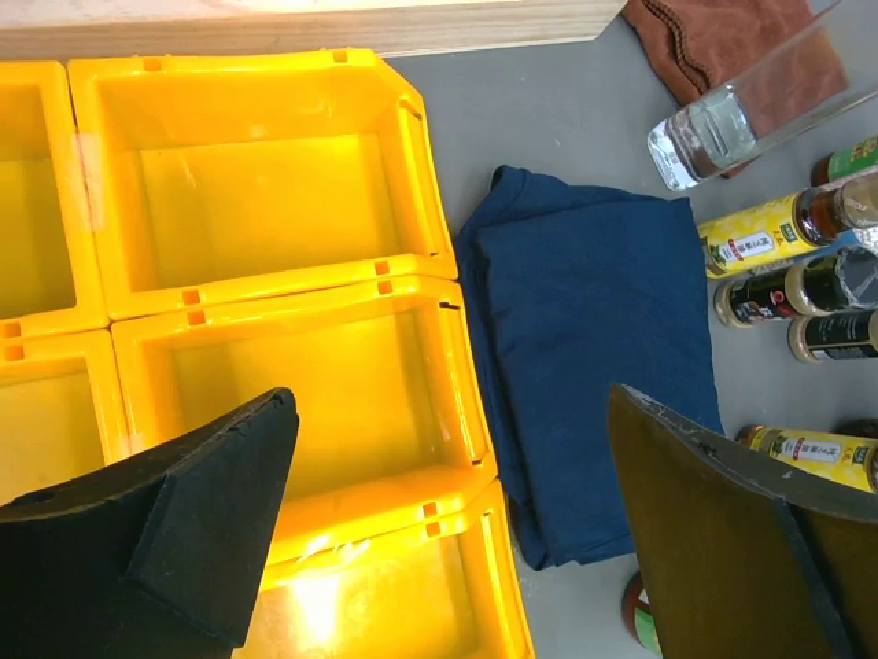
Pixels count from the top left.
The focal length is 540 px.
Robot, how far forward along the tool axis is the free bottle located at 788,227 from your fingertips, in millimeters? 182
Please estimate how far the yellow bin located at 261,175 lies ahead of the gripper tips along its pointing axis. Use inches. 8.0
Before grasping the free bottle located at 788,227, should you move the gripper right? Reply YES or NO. YES
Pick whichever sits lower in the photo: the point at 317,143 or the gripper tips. the gripper tips
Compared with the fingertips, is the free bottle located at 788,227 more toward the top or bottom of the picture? top
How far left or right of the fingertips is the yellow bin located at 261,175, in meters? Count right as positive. -0.117
